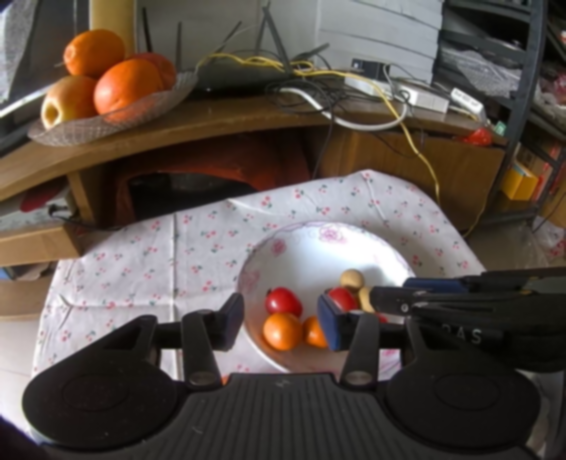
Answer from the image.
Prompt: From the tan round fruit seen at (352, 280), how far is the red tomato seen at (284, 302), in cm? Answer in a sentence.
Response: I get 7.5 cm.

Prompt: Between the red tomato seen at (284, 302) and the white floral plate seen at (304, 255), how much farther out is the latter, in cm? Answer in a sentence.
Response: I'd say 6.9 cm.

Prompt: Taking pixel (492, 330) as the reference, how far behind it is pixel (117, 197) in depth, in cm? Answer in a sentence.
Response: It's 27.4 cm farther away.

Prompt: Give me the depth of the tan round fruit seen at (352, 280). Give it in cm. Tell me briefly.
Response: Maybe 25.7 cm.

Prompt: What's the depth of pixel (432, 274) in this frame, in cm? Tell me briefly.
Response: About 29.4 cm.

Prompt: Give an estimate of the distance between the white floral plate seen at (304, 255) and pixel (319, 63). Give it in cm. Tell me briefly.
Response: Around 53.2 cm.

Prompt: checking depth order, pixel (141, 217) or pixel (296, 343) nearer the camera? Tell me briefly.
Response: Pixel (296, 343), it seems.

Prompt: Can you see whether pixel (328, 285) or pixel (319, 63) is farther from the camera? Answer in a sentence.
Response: Pixel (319, 63) is the farther one.

